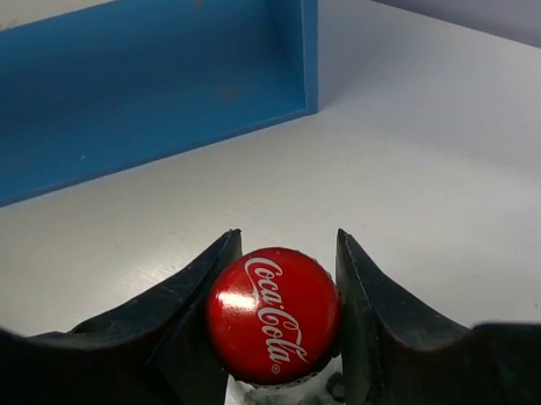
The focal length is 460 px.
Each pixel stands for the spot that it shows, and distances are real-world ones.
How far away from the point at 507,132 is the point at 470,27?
13.5 cm

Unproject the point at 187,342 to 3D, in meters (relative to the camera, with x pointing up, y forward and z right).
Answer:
(-0.026, 0.086, -0.015)

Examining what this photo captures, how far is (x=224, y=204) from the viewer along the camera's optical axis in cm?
40.4

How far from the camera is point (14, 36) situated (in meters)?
0.490

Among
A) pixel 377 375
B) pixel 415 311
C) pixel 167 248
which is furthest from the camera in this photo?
pixel 167 248

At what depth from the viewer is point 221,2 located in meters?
0.482

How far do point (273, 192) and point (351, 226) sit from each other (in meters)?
0.075

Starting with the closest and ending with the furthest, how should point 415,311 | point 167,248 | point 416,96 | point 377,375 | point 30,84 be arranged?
point 377,375, point 415,311, point 167,248, point 416,96, point 30,84

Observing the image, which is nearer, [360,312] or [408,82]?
[360,312]

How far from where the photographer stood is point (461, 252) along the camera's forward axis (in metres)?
0.368

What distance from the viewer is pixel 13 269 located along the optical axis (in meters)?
0.401

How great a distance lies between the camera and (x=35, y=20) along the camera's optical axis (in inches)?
20.07

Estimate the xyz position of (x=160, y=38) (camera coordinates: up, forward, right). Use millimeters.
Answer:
(169, 472, -112)

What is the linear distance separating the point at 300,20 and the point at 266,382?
0.287m

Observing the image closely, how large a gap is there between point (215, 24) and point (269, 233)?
0.233 meters

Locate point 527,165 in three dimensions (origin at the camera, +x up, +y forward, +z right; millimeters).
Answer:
(33, 390, 231)

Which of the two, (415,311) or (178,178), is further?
(178,178)

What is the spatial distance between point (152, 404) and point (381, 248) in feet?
1.071

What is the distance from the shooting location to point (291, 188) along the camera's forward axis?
0.404 metres

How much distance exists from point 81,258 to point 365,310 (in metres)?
0.361

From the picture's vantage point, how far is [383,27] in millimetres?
461

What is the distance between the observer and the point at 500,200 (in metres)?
0.381
